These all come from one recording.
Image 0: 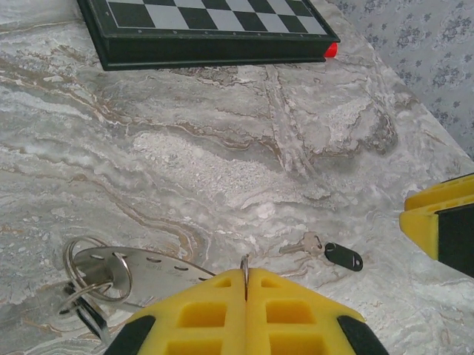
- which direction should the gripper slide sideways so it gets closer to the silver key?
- right
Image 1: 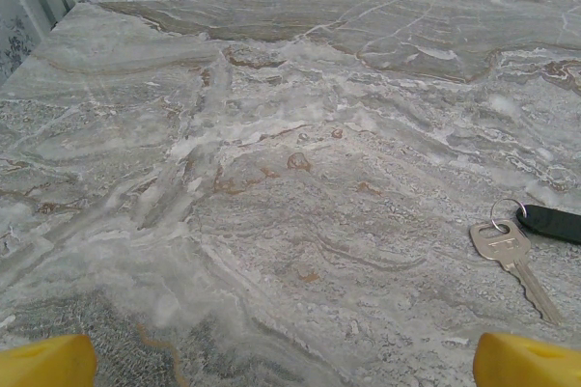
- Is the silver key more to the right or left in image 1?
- right
